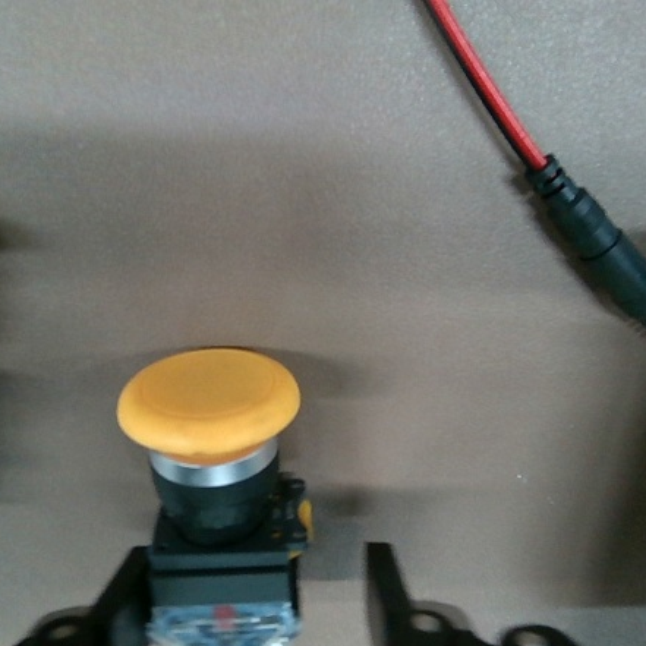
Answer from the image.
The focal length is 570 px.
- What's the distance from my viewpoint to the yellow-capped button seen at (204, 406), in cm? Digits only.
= 11.6
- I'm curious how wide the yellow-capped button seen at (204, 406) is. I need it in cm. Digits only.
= 3.7
